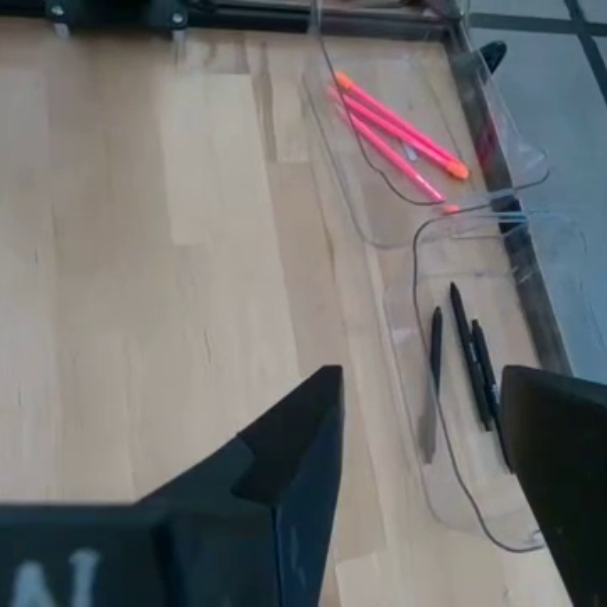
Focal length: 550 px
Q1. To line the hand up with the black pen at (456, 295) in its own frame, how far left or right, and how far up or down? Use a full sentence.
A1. The in-plane displacement from the gripper axis to the black pen at (456, 295) amounts to 0.078 metres to the right and 0.131 metres down.

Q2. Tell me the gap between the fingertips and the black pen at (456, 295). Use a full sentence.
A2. The straight-line distance between the gripper tips and the black pen at (456, 295) is 0.445 metres.

